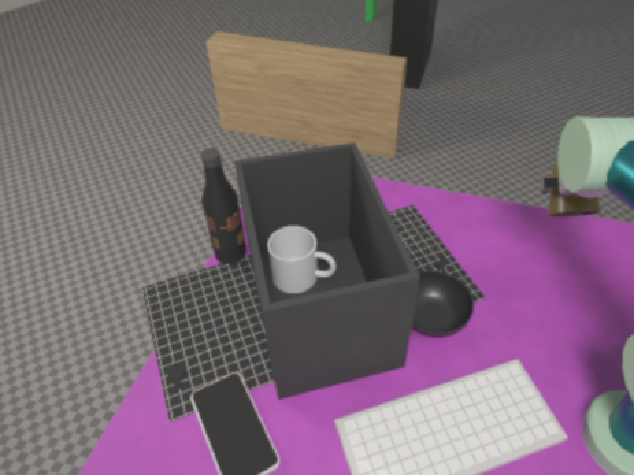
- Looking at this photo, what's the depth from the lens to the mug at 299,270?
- ~34.9 inches
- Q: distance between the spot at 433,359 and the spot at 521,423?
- ~6.2 inches
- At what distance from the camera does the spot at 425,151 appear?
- ~90.9 inches
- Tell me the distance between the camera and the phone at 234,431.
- ~29.9 inches
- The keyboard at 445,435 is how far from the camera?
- ~28.8 inches
